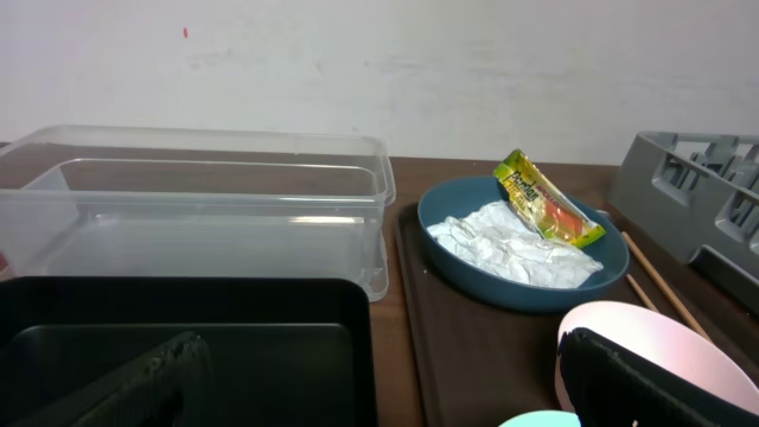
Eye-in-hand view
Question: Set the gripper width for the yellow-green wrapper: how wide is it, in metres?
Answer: 0.05 m

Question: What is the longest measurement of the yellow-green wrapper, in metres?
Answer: 0.13 m

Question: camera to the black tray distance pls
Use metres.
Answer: 0.30 m

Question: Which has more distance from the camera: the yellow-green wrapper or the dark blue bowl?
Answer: the yellow-green wrapper

